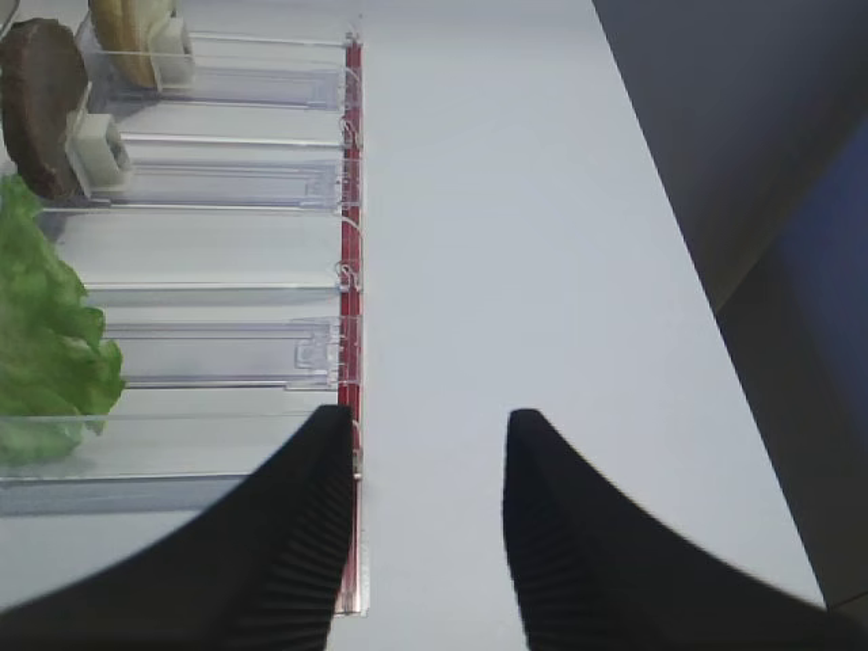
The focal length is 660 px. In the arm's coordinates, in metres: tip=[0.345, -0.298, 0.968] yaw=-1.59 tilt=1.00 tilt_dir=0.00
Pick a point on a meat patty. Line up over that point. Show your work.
Meat patty: pixel (41, 101)
Where the gripper would land: (438, 624)
Error right in the picture ~ -0.186 m
Error up in the picture ~ 0.207 m
Picture right, in the arm's axes = (cos(yaw), sin(yaw)) = (cos(-1.59), sin(-1.59)) = (-0.019, -1.000)
Picture up, in the arm's axes = (-sin(yaw), cos(yaw)) = (1.000, -0.019)
Move = error right * picture right + error up * picture up = -0.186 * (-0.019, -1.000) + 0.207 * (1.000, -0.019) = (0.211, 0.182) m
Target = tip + move = (0.345, -0.298) + (0.211, 0.182) = (0.556, -0.116) m
Distance to move = sqrt(0.211**2 + 0.182**2) = 0.279 m
Already lined up (within 0.02 m)? 0.279 >= 0.02, so no
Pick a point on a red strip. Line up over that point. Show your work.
Red strip: pixel (351, 273)
Where the gripper would land: (438, 624)
Error right in the picture ~ -0.048 m
Error up in the picture ~ 0.175 m
Picture right, in the arm's axes = (cos(yaw), sin(yaw)) = (cos(-1.59), sin(-1.59)) = (-0.019, -1.000)
Picture up, in the arm's axes = (-sin(yaw), cos(yaw)) = (1.000, -0.019)
Move = error right * picture right + error up * picture up = -0.048 * (-0.019, -1.000) + 0.175 * (1.000, -0.019) = (0.176, 0.045) m
Target = tip + move = (0.345, -0.298) + (0.176, 0.045) = (0.521, -0.253) m
Distance to move = sqrt(0.176**2 + 0.045**2) = 0.182 m
Already lined up (within 0.02 m)? 0.182 >= 0.02, so no
